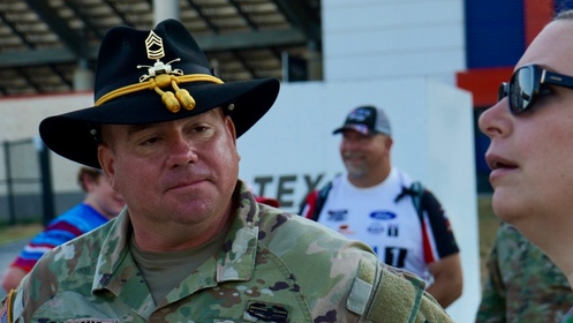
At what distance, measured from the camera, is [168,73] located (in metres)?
3.15

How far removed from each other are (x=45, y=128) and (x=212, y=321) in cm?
79

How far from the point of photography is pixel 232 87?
10.4 feet

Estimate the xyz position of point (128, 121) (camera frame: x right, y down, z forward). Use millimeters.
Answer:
(-356, -89, 3046)

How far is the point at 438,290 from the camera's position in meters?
7.27

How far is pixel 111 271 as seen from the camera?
3067mm

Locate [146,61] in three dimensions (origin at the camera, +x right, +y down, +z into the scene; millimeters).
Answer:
(-329, -235, 3187)

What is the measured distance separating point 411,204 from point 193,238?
14.4 feet

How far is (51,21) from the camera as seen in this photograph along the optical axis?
4571 cm

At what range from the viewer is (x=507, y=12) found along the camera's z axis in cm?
3221

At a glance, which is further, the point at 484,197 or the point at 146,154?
the point at 484,197

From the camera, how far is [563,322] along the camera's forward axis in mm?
1693

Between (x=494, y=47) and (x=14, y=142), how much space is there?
40.2ft

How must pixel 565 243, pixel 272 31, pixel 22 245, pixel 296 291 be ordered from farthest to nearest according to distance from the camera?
pixel 272 31 > pixel 22 245 > pixel 296 291 > pixel 565 243

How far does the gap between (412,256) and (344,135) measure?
0.82 metres

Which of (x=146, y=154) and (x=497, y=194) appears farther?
(x=146, y=154)

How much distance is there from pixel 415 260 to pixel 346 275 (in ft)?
14.5

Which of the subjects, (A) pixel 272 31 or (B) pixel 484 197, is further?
(A) pixel 272 31

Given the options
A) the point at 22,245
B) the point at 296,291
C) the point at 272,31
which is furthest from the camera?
the point at 272,31

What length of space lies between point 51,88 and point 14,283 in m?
46.1

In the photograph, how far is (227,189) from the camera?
3133 mm

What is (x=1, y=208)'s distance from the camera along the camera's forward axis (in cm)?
3473

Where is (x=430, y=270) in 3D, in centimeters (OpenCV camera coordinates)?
(79, 60, 733)
